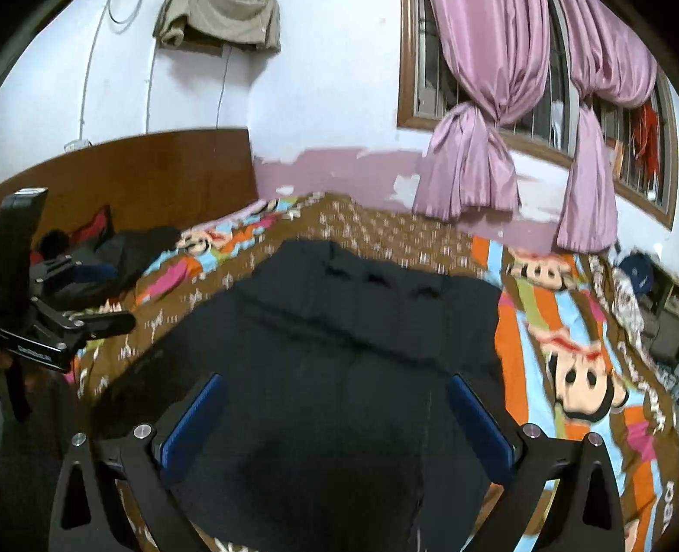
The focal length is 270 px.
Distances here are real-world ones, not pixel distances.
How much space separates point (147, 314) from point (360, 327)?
1.425 ft

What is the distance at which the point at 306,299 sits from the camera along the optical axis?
0.457m

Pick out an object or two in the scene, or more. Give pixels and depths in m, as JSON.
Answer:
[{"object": "wooden headboard", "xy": [138, 174], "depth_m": 0.813}]

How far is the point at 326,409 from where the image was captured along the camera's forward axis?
0.919 ft

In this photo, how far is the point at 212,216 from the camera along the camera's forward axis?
1260 mm

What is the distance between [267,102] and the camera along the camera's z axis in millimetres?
1318

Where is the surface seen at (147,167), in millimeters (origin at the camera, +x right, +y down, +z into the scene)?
(-803, -481, 844)

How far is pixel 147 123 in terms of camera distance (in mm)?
825

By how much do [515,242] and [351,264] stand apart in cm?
100.7

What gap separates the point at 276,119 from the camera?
53.27 inches

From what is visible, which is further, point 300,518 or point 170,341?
point 170,341

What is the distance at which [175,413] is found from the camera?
0.069m

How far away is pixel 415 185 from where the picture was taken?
1231 mm

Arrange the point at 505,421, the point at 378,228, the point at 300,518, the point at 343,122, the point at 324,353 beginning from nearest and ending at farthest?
the point at 505,421
the point at 300,518
the point at 324,353
the point at 378,228
the point at 343,122

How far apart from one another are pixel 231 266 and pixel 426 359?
52.7 centimetres

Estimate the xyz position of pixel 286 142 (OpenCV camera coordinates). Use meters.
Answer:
(-0.306, -0.782, 1.398)

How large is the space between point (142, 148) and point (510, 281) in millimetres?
1512

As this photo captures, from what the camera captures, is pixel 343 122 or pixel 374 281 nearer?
pixel 374 281
